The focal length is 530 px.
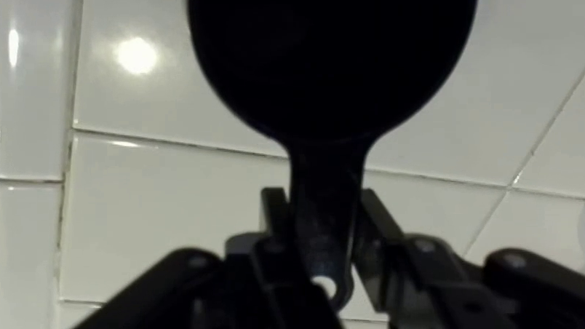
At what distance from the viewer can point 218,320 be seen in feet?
0.387

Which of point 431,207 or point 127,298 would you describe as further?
point 431,207

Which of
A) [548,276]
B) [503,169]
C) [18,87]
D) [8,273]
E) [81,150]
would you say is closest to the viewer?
[548,276]

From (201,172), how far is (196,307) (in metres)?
0.145

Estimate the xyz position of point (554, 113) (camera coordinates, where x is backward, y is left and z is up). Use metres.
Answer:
(-0.276, -0.125, 0.025)

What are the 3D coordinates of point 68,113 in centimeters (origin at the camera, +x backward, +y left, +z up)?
(-21.7, 9.5, 2.2)

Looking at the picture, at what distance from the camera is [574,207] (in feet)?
1.047

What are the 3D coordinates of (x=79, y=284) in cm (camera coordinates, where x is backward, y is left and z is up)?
(-27.5, 11.4, -6.5)

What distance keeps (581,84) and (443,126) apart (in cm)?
6.6

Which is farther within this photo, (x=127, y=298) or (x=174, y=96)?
(x=174, y=96)

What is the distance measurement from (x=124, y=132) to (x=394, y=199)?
143 mm

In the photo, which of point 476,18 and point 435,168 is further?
point 435,168

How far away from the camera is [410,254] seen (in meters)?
0.130

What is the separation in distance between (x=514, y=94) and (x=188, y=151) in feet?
0.506

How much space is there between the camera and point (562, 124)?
28.1cm

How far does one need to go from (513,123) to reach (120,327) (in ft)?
0.757

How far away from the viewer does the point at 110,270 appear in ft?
0.898

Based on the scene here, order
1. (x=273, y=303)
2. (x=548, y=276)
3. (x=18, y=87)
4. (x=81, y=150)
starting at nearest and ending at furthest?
(x=273, y=303) < (x=548, y=276) < (x=18, y=87) < (x=81, y=150)

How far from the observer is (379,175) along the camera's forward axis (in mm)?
275

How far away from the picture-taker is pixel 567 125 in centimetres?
28.2

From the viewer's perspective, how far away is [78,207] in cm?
24.7

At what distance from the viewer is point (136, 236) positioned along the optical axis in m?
0.265
